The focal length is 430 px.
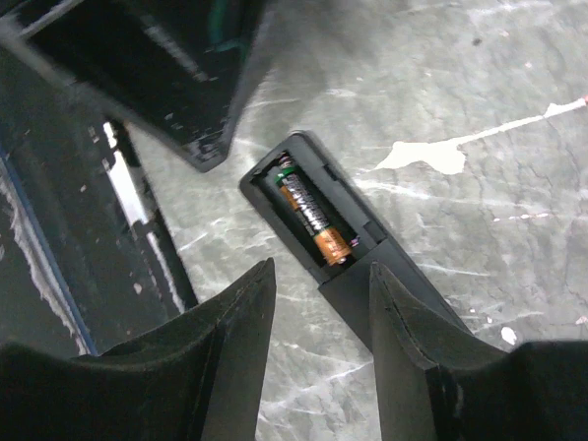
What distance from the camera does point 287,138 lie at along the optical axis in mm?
179

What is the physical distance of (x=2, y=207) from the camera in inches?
8.82

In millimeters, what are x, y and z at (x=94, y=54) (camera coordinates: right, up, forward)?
(-46, 38, 102)

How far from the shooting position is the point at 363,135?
0.554ft

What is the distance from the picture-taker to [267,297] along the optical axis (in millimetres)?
132

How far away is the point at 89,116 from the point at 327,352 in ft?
0.503

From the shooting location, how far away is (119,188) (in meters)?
0.208

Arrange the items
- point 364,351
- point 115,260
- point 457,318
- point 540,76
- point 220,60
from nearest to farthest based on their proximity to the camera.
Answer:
point 220,60 < point 540,76 < point 457,318 < point 364,351 < point 115,260

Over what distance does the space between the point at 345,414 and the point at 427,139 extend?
0.135 meters

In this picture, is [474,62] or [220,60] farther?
[474,62]

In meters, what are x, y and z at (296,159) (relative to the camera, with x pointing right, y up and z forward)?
(0.002, 0.024, 0.167)

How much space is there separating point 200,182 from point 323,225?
0.063 m

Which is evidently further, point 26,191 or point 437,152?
point 26,191

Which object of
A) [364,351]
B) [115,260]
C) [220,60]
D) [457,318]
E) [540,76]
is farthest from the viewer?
[115,260]

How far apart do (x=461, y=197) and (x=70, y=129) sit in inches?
6.99

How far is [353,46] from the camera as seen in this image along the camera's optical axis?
162 millimetres

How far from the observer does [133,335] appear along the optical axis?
8.96 inches

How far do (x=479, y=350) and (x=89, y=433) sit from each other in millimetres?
59

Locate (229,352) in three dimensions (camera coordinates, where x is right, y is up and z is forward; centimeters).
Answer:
(-1.3, -2.7, 8.9)

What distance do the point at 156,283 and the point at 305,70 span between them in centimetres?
12.4

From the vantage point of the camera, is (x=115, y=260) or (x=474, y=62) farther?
(x=115, y=260)

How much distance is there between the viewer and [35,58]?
94 millimetres

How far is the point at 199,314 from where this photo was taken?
0.099m
